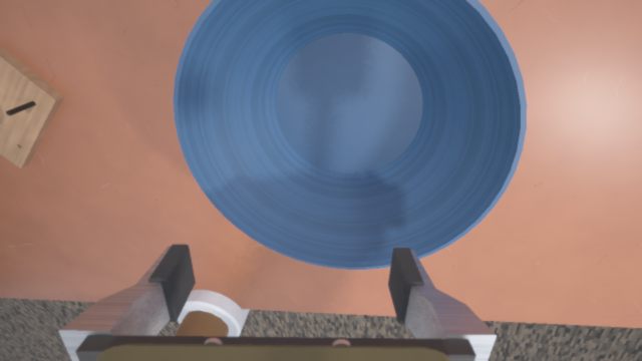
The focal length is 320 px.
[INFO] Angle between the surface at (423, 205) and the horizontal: 56°
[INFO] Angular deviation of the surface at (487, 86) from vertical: 31°
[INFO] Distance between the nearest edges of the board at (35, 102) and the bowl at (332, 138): 15.9 cm
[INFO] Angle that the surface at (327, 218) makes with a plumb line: 34°
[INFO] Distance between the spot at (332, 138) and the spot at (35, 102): 26.0 cm
